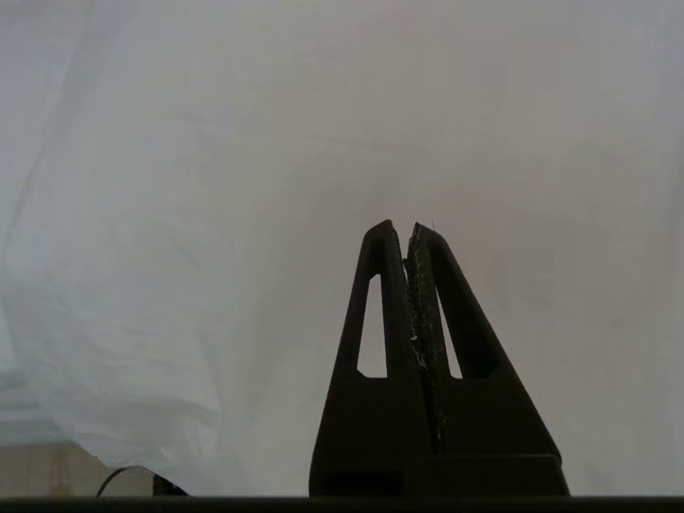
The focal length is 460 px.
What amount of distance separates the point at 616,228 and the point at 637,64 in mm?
67

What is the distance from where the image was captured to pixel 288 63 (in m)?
0.226

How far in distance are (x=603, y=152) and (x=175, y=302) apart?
22.2 cm

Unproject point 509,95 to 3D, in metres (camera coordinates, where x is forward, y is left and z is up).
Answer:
(0.189, -0.071, 0.068)

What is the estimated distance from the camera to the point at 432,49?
200 millimetres

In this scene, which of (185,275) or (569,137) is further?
(185,275)

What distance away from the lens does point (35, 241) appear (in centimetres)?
28.9

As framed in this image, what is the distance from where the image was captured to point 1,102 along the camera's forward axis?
34.0 centimetres

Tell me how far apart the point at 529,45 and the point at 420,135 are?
59 millimetres

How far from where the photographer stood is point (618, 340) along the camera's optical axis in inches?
7.37

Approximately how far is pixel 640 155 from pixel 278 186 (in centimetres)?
15.7

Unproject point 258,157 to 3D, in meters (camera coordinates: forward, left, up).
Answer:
(0.227, 0.040, 0.048)

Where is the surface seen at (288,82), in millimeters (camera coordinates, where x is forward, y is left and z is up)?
(224, 26, 85)

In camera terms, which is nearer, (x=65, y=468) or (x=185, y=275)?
(x=185, y=275)

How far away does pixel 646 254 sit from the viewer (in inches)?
7.01

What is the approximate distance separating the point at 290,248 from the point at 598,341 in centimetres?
14.3

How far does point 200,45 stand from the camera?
0.847 feet

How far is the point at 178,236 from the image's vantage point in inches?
9.96

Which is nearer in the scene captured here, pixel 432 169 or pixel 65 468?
pixel 432 169

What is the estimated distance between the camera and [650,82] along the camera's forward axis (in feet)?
0.578

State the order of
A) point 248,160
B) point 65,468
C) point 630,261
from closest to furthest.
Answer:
point 630,261
point 248,160
point 65,468

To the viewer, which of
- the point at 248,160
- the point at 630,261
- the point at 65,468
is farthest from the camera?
the point at 65,468

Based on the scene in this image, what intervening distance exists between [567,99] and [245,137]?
0.150 m
